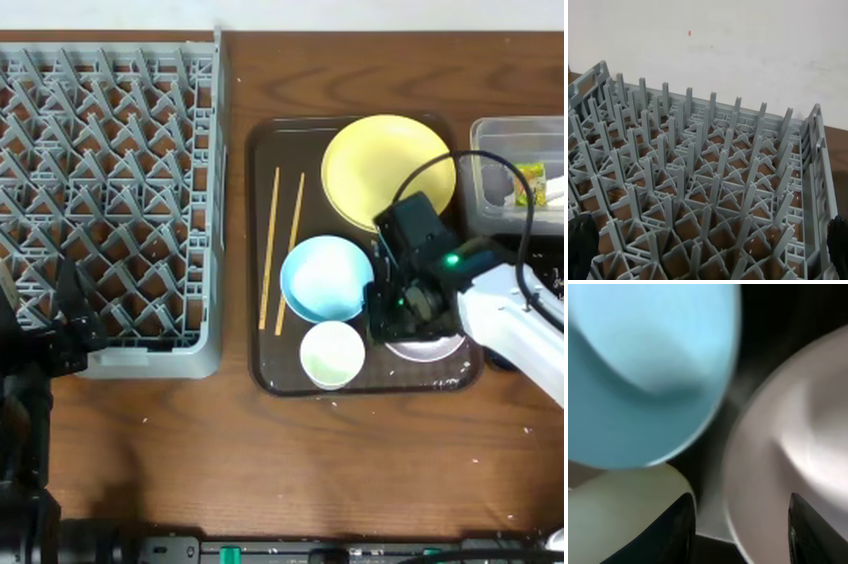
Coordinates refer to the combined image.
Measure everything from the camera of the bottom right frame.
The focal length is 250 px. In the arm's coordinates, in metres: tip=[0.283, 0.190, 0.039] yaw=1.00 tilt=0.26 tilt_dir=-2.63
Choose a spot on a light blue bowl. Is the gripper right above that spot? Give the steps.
Light blue bowl: at (625, 362)
Where the gripper would land: (742, 502)
Offset right in the picture ≈ -0.075 m
Offset up in the picture ≈ 0.052 m
Picture right, in the arm's axes = (cos(yaw), sin(yaw)) = (cos(1.00), sin(1.00)) = (0.540, 0.841)
Picture up, in the arm's axes = (-sin(yaw), cos(yaw)) = (-0.841, 0.540)
Move = offset right × picture right + offset up × picture up = -0.075 × (0.540, 0.841) + 0.052 × (-0.841, 0.540) = (-0.084, -0.035) m
New position = tip + move = (0.283, 0.190) + (-0.084, -0.035) = (0.199, 0.155) m
Distance to move = √((-0.084)² + (-0.035)²) = 0.091 m
Lined up (within 0.02 m)? 0.091 ≥ 0.02, so no
